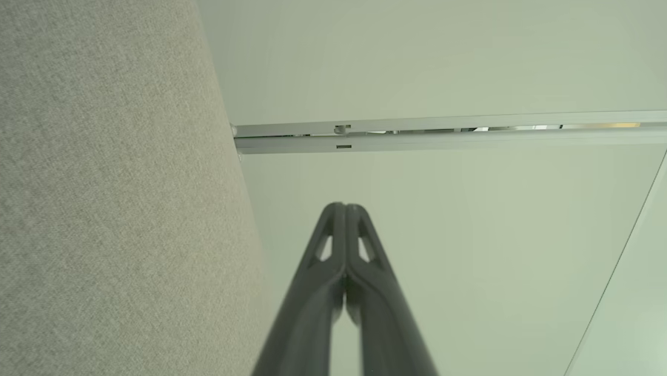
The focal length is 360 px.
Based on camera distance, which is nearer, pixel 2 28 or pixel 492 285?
pixel 2 28

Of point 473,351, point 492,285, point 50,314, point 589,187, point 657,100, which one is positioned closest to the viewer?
point 50,314

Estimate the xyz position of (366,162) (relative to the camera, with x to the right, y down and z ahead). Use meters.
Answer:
(0.079, -0.060, 0.846)

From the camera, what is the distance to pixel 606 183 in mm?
812

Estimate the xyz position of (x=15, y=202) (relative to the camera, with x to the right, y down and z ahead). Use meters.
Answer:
(-0.144, 0.007, 0.157)

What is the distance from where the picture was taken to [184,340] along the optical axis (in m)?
0.299

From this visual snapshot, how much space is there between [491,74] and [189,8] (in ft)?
1.943

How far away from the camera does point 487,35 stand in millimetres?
679

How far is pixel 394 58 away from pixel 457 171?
297mm

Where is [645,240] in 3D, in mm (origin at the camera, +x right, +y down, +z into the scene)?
(792, 133, 884)

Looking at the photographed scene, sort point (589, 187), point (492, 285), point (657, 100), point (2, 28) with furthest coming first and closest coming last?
point (492, 285) > point (589, 187) > point (657, 100) > point (2, 28)

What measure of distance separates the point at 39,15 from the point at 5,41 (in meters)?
0.025

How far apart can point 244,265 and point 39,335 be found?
296mm

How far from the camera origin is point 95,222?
0.205 meters

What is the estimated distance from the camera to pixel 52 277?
17.6 centimetres

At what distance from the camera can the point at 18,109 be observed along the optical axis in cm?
15.9

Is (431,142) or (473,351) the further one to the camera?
(473,351)

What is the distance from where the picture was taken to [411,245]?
95.8 centimetres

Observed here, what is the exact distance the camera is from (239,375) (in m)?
0.423

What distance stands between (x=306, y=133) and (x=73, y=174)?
2.121ft

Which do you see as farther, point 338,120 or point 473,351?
point 473,351

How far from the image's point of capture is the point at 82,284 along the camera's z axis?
194 mm

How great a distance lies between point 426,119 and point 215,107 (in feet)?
1.662
